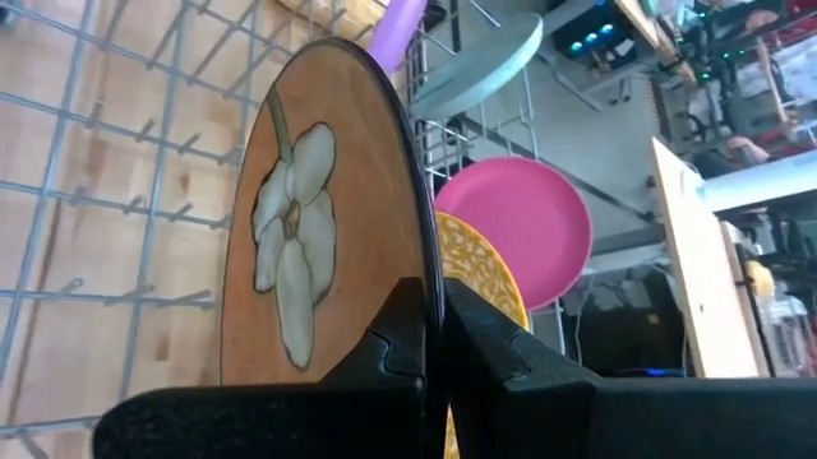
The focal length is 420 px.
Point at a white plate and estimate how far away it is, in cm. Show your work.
Location: (461, 83)
Edges: (415, 114), (541, 28)
Span in pixels = sqrt((541 - 415)^2 + (114 - 28)^2) = 153 px
Actual span: about 17.2 cm
Depth = focal length * actual span / span in pixels = 420 * 17.2 / 153 = 47.2 cm
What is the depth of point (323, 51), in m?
0.149
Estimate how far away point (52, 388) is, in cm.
28.1
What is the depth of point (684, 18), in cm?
275.4
